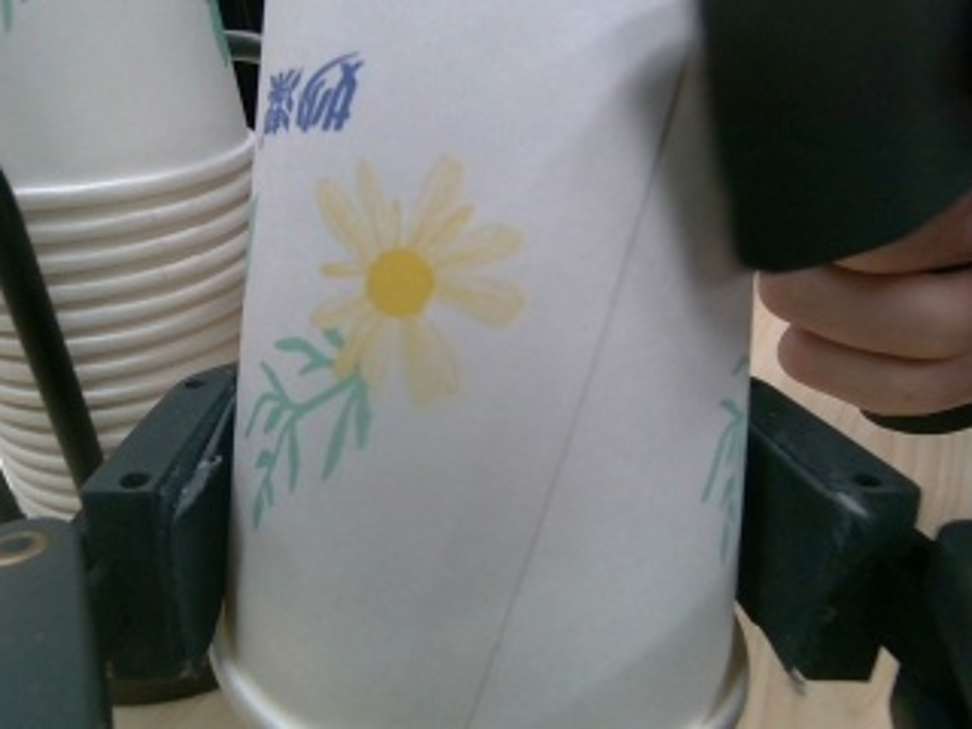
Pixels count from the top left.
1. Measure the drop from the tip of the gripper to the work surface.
To bring its tips level with the work surface, the hand must descend 3.1 inches.
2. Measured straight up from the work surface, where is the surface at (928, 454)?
The surface at (928, 454) is 0.0 inches above the work surface.
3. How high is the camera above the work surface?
The camera is 5.5 inches above the work surface.
